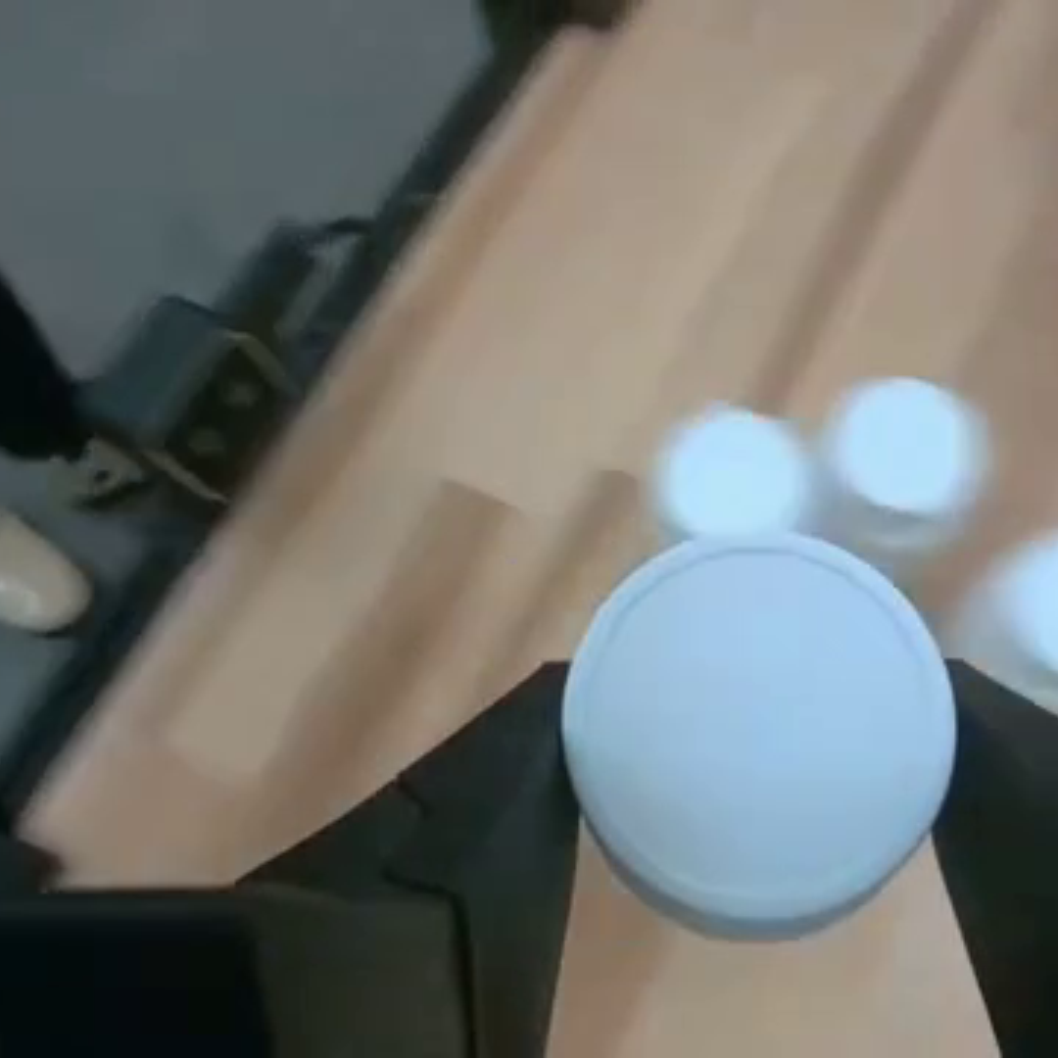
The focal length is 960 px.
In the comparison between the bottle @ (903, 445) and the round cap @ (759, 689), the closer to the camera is the round cap.
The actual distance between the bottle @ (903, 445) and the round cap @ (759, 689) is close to 15.4 centimetres.
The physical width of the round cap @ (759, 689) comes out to 3.5 centimetres.
